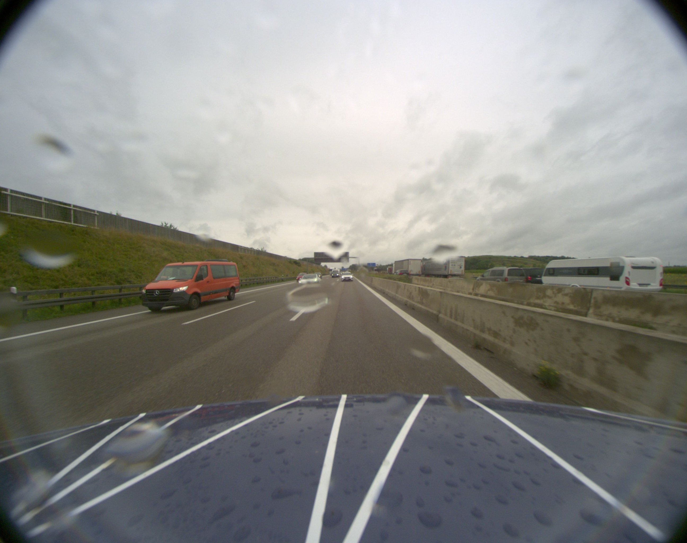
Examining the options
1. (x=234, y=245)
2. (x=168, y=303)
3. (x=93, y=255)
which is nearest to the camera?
(x=168, y=303)

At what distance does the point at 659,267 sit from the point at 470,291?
11.7 meters

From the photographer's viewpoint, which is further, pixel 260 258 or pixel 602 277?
pixel 260 258

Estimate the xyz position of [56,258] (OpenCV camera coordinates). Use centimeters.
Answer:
(-1988, -110, 1661)

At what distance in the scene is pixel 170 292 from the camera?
10306mm

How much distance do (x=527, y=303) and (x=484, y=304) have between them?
2.19m

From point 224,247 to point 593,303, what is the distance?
53.0m

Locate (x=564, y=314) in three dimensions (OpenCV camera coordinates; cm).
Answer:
(647, 119, 710)

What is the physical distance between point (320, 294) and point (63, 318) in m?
12.6

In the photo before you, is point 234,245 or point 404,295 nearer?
point 404,295

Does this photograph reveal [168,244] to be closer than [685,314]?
No

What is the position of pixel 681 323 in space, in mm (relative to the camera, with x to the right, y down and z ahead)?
(6539, 965, 4687)

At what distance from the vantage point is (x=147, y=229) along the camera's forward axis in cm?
3035

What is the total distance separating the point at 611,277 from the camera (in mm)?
15402

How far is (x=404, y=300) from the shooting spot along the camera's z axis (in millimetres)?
10728

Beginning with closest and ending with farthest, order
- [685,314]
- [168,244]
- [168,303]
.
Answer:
[685,314]
[168,303]
[168,244]

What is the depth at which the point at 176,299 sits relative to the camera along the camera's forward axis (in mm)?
10289

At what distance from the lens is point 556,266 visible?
19.2 meters

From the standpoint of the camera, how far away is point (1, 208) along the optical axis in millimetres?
17510

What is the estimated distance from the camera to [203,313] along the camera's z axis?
10.9 m

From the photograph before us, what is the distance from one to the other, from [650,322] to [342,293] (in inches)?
574

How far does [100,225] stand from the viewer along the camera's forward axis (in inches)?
967

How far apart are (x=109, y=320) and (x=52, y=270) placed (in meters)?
11.0
